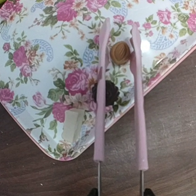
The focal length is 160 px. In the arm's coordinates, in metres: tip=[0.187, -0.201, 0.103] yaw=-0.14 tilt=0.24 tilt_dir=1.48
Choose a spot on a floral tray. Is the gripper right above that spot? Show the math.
Floral tray: at (28, 41)
Spot straight below the gripper: (121, 144)
Gap right in the picture: about -0.116 m
Gap up in the picture: about 0.129 m
Picture right, in the arm's axes = (cos(yaw), sin(yaw)) = (cos(-0.14), sin(-0.14)) = (0.990, -0.140)
Picture up, in the arm's axes = (-sin(yaw), cos(yaw)) = (0.140, 0.990)
Move = gap right * picture right + gap up * picture up = -0.116 * (0.990, -0.140) + 0.129 * (0.140, 0.990) = (-0.097, 0.144) m
Goal = tip + move = (0.187, -0.201) + (-0.097, 0.144) = (0.090, -0.057) m
Length of the move = sqrt((-0.097)^2 + 0.144^2) = 0.174 m
Lined up (within 0.02 m)? 0.174 >= 0.02, so no
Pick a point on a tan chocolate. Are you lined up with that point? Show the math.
Tan chocolate: at (119, 51)
Spot straight below the gripper: (121, 144)
Gap right in the picture: about -0.003 m
Gap up in the picture: about 0.105 m
Picture right, in the arm's axes = (cos(yaw), sin(yaw)) = (cos(-0.14), sin(-0.14)) = (0.990, -0.140)
Picture up, in the arm's axes = (-sin(yaw), cos(yaw)) = (0.140, 0.990)
Move = gap right * picture right + gap up * picture up = -0.003 * (0.990, -0.140) + 0.105 * (0.140, 0.990) = (0.012, 0.104) m
Goal = tip + move = (0.187, -0.201) + (0.012, 0.104) = (0.199, -0.097) m
Length of the move = sqrt(0.012^2 + 0.104^2) = 0.105 m
Lined up (within 0.02 m)? 0.105 >= 0.02, so no
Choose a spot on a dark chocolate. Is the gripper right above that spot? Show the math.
Dark chocolate: at (110, 92)
Spot straight below the gripper: (121, 144)
Gap right in the picture: about -0.013 m
Gap up in the picture: about 0.063 m
Picture right, in the arm's axes = (cos(yaw), sin(yaw)) = (cos(-0.14), sin(-0.14)) = (0.990, -0.140)
Picture up, in the arm's axes = (-sin(yaw), cos(yaw)) = (0.140, 0.990)
Move = gap right * picture right + gap up * picture up = -0.013 * (0.990, -0.140) + 0.063 * (0.140, 0.990) = (-0.004, 0.064) m
Goal = tip + move = (0.187, -0.201) + (-0.004, 0.064) = (0.183, -0.137) m
Length of the move = sqrt((-0.004)^2 + 0.064^2) = 0.064 m
Lined up (within 0.02 m)? 0.064 >= 0.02, so no
